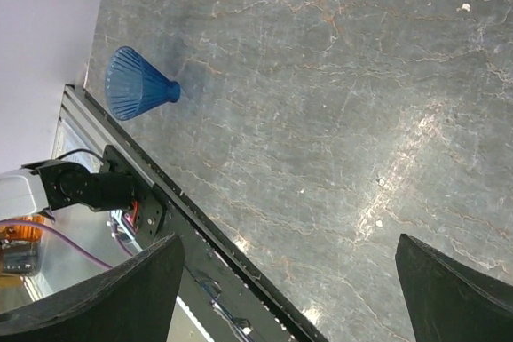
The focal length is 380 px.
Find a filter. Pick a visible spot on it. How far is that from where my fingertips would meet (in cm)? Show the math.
Where the fingertips would meet: at (288, 245), depth ≈ 14.9 cm
Filter: at (139, 88), depth ≈ 48.7 cm
Forward = object depth − fingertip depth = 48.7 − 14.9 = 33.8 cm
Right of the fingertips ≈ -19.5 cm
Down from the fingertips ≈ -16.0 cm
Distance = √(forward² + right² + down²) = √(33.8² + (-19.5)² + (-16.0)²) = 42.2 cm
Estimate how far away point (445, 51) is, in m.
0.330
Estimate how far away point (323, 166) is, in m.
0.416
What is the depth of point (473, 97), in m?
0.319
